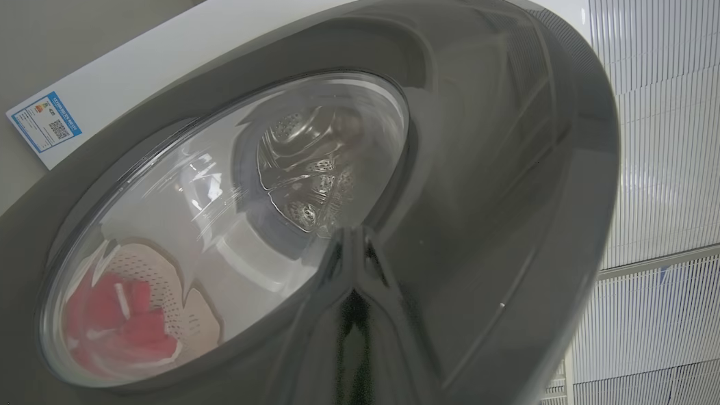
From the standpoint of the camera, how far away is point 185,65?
40.9 centimetres

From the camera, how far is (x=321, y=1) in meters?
0.358

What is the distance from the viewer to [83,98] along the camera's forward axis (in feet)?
1.419

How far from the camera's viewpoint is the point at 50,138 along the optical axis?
47.1 centimetres

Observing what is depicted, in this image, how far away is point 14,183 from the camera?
0.484 meters

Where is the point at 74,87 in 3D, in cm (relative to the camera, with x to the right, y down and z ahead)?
(-38.9, -15.6, 42.5)

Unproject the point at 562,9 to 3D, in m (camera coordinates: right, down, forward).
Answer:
(0.234, -0.222, 0.366)

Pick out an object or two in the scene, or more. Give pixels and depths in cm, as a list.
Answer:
- blue label [44, 123]: 45.6 cm

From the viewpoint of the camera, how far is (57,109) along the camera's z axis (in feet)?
1.451

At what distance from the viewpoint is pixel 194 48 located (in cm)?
39.6

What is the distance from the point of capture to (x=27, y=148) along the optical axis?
0.500m
